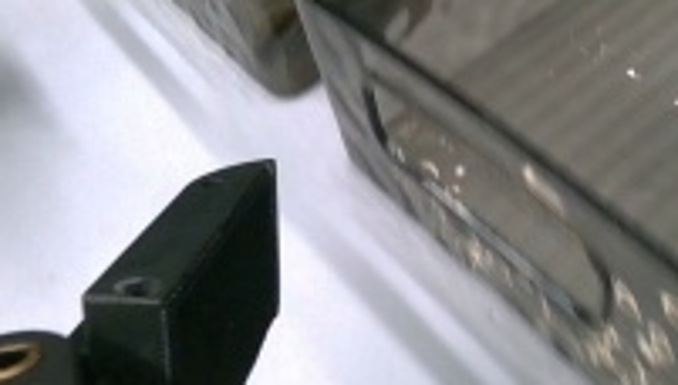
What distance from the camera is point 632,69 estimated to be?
246 mm

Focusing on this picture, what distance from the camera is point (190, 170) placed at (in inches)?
10.63

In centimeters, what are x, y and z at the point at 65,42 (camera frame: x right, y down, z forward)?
(-11.9, -6.7, 33.8)

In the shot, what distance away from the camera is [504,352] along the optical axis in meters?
0.20

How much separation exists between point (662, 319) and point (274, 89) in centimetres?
18.0

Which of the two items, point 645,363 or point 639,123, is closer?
point 645,363

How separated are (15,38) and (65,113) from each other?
67mm

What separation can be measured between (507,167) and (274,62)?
0.14 m

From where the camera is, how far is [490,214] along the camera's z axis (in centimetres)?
18.0

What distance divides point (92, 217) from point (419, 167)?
0.413 feet

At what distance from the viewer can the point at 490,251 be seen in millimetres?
191

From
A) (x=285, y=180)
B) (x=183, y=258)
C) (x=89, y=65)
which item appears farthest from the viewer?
(x=89, y=65)

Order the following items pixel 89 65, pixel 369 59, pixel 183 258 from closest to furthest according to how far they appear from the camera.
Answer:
pixel 183 258 < pixel 369 59 < pixel 89 65

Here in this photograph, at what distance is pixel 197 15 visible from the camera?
12.07 inches

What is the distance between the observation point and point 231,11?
0.26m

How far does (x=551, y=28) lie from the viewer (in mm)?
269

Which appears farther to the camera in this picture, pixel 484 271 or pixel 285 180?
pixel 285 180

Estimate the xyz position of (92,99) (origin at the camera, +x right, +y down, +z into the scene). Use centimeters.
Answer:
(-9.8, -3.8, 30.8)

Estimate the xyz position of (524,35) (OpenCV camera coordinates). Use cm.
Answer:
(7.0, -5.9, 27.0)

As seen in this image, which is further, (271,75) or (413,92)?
(271,75)

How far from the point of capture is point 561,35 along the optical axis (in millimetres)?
265

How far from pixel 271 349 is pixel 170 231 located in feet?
0.46

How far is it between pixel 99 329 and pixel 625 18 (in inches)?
9.63
